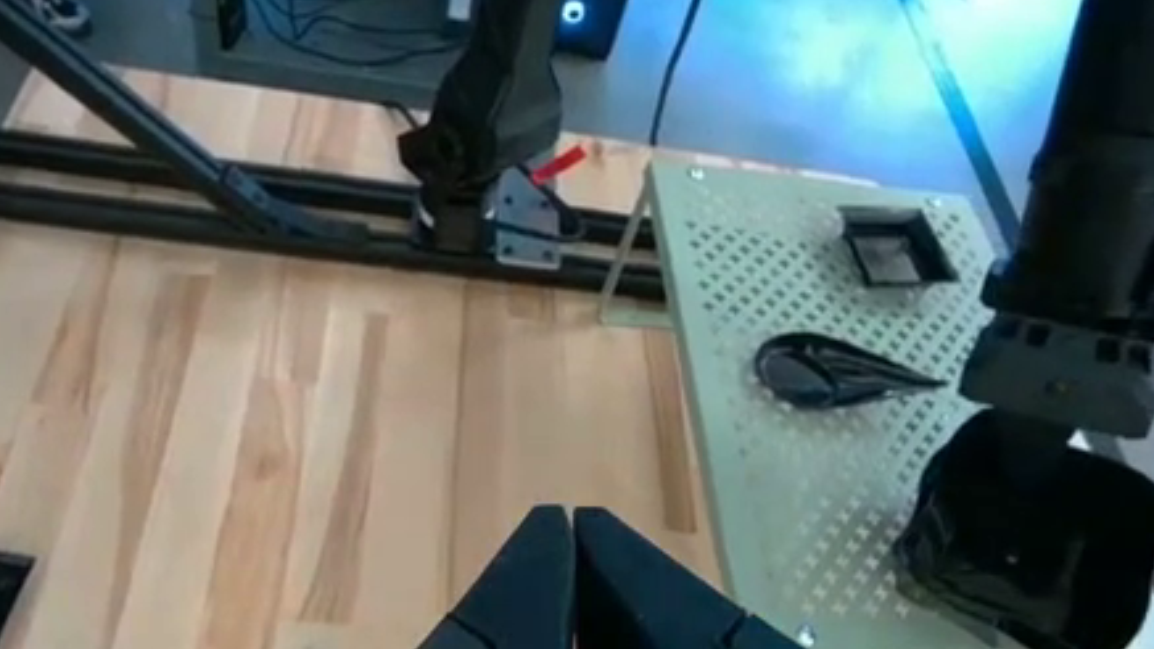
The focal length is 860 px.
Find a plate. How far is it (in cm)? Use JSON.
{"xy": [1028, 544], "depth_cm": 37.4}
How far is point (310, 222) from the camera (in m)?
0.632
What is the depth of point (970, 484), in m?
0.388
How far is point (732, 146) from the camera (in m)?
2.209
